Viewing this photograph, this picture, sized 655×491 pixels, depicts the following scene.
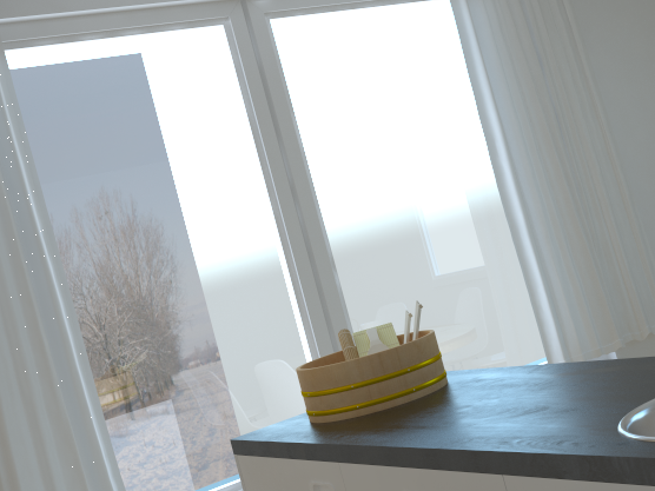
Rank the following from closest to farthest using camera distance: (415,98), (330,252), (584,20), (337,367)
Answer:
(337,367)
(330,252)
(415,98)
(584,20)

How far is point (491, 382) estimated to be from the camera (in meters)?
2.51

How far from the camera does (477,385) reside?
8.27 feet

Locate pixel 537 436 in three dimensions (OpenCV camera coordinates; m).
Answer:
(0.36, 0.33, 1.78)

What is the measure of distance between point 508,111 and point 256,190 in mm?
1231

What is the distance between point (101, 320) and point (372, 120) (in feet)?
4.70

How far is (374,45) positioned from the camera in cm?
454

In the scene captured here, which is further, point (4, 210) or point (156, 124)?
point (156, 124)

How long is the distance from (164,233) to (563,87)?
200 centimetres

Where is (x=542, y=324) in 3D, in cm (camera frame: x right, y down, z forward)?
(95, 35, 456)

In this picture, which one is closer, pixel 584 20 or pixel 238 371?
pixel 238 371

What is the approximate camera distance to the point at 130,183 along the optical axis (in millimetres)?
3961

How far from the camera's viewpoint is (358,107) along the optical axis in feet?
14.6

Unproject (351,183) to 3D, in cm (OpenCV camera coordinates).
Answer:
(10, -26, 439)

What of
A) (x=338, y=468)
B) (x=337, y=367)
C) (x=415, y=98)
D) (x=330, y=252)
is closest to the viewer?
(x=338, y=468)

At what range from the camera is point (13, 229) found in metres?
3.56

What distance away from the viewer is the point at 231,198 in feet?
13.6

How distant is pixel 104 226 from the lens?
153 inches

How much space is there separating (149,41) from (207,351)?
1.21 metres

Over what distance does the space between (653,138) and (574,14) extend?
760mm

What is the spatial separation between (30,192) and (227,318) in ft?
2.90

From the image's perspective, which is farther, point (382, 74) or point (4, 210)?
point (382, 74)

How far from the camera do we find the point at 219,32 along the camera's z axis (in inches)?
166
